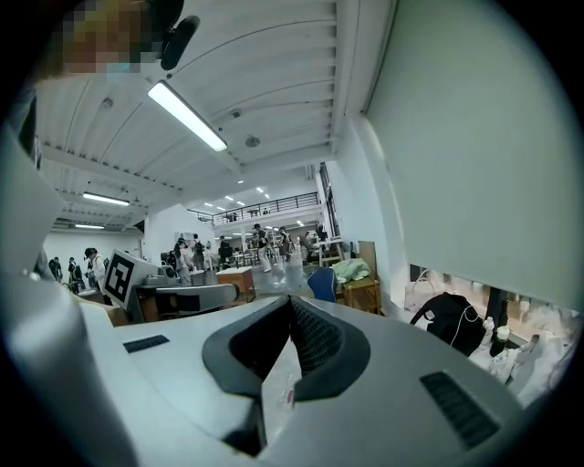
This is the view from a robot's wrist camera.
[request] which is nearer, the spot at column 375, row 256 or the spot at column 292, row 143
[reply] spot at column 375, row 256
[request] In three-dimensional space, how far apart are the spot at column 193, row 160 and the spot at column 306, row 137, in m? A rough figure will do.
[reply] 2.0
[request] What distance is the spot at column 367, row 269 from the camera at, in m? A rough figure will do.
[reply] 1.3
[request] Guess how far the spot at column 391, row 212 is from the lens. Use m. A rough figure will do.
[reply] 1.2
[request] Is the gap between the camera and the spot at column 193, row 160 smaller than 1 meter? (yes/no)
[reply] no
